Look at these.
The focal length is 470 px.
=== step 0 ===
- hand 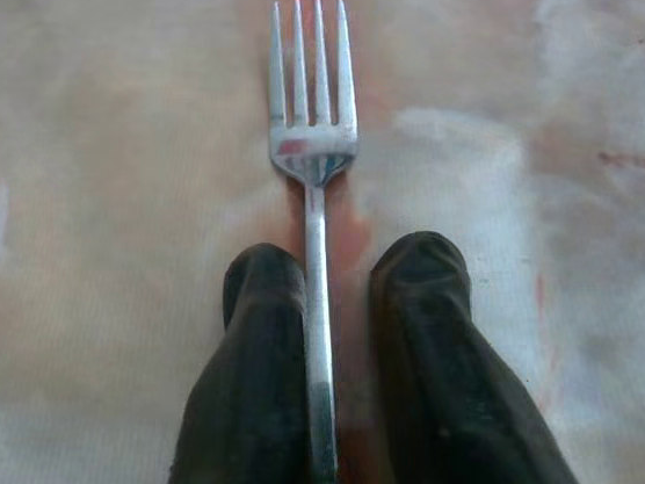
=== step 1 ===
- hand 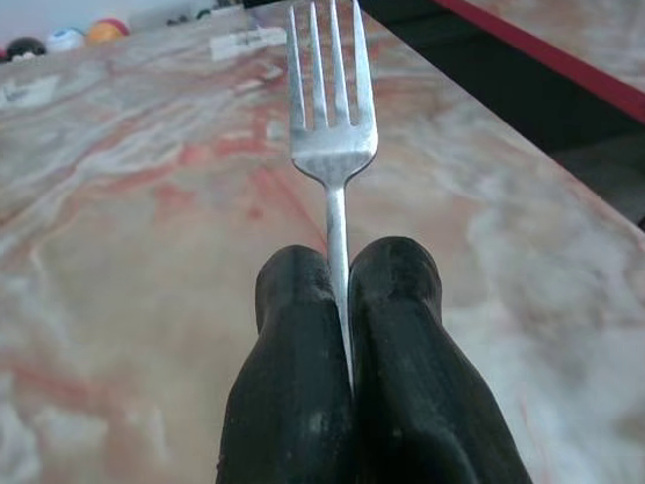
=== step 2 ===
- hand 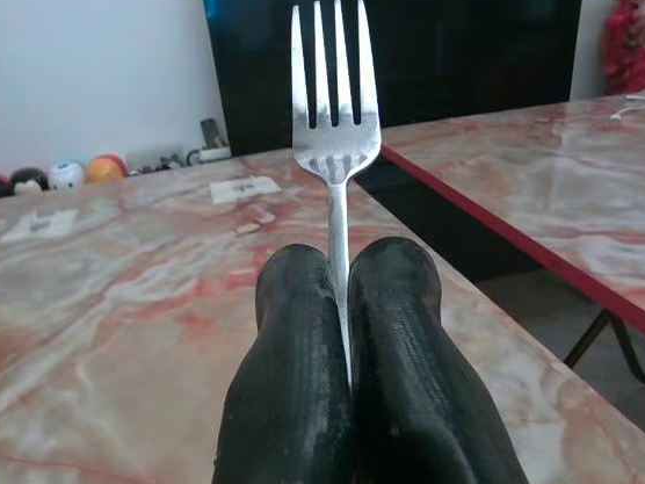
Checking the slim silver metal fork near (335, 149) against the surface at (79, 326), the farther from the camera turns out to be the surface at (79, 326).
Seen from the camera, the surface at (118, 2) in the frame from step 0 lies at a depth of 154 mm.
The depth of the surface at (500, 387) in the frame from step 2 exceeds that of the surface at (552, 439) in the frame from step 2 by 39 mm.
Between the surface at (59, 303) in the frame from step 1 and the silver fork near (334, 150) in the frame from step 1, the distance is 197 mm.
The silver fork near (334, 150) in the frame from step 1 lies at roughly 123 mm from the camera.
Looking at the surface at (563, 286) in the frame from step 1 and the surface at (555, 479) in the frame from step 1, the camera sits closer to the surface at (555, 479) in the frame from step 1.
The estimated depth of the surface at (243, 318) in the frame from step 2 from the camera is 386 mm.
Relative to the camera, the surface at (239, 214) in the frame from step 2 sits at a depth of 610 mm.
